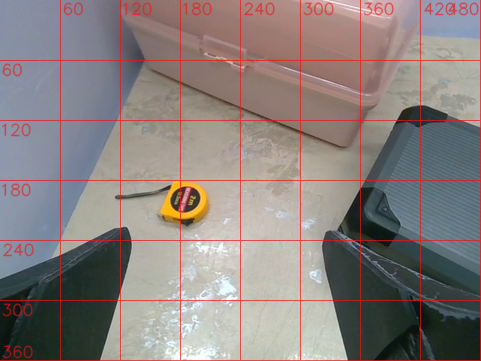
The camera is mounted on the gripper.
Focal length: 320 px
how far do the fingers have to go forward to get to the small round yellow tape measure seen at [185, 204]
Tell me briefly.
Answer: Approximately 184 mm.
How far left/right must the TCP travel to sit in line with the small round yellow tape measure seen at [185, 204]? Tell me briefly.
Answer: From here, 68 mm to the left.
